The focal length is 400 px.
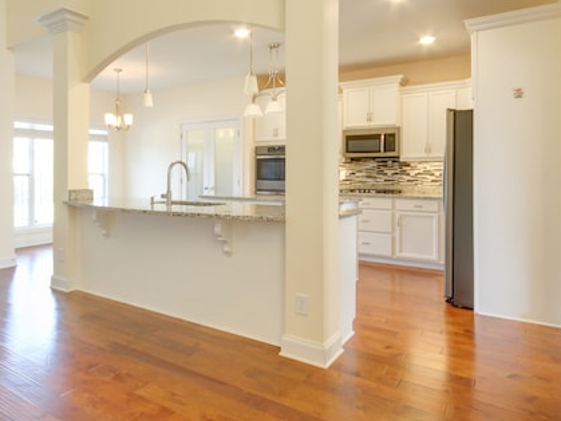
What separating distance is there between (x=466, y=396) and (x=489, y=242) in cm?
163

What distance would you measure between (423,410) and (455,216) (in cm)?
215

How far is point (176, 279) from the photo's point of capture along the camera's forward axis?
3.29 metres

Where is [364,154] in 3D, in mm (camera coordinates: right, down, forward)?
(1174, -808, 5886)

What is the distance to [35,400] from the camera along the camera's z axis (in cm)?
205

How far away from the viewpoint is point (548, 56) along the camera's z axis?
3286mm

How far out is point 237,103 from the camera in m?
6.60

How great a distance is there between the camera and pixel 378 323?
3.37 m

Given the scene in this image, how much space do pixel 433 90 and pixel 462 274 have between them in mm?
2721

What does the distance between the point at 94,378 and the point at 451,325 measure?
2637 millimetres

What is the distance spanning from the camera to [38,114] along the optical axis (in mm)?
6273

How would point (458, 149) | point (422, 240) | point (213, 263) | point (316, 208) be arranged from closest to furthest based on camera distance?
point (316, 208) → point (213, 263) → point (458, 149) → point (422, 240)

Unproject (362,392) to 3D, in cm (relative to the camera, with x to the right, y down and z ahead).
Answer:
(42, 97, 232)

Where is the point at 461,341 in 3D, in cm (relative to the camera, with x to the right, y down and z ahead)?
(125, 91, 309)

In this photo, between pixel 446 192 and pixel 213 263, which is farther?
pixel 446 192

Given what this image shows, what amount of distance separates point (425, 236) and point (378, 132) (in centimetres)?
156

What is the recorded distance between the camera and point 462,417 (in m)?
2.14

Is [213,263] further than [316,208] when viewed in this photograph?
Yes

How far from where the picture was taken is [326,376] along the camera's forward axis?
248cm

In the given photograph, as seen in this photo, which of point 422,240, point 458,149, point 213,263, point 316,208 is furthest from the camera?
point 422,240

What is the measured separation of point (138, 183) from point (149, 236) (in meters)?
4.76

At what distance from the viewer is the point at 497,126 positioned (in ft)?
11.4

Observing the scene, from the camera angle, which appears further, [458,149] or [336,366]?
[458,149]
